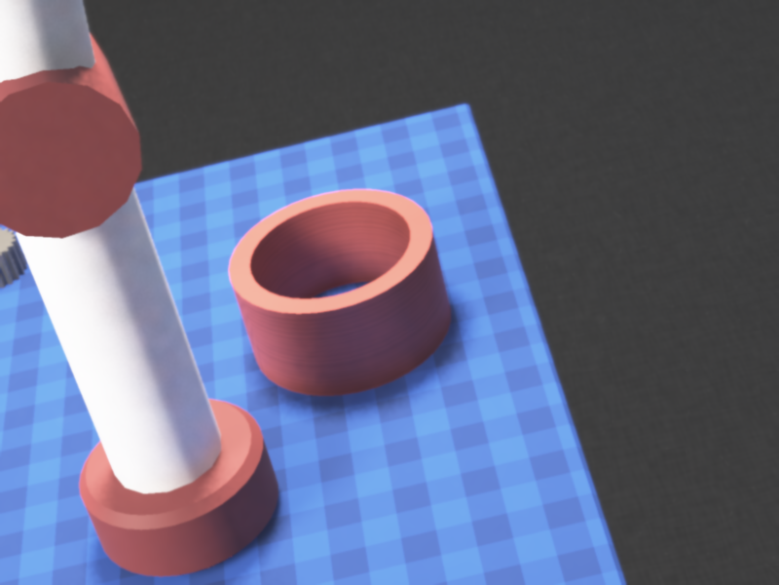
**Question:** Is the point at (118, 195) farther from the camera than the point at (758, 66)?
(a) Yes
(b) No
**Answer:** b

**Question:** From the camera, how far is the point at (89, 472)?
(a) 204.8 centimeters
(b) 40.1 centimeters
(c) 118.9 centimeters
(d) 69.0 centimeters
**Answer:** d

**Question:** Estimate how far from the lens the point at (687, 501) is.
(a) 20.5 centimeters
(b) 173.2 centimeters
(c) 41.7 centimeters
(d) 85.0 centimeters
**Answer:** b

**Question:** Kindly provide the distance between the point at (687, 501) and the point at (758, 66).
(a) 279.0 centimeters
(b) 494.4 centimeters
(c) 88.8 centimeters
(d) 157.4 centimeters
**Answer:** c

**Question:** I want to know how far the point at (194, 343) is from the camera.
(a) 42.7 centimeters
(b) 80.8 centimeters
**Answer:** b

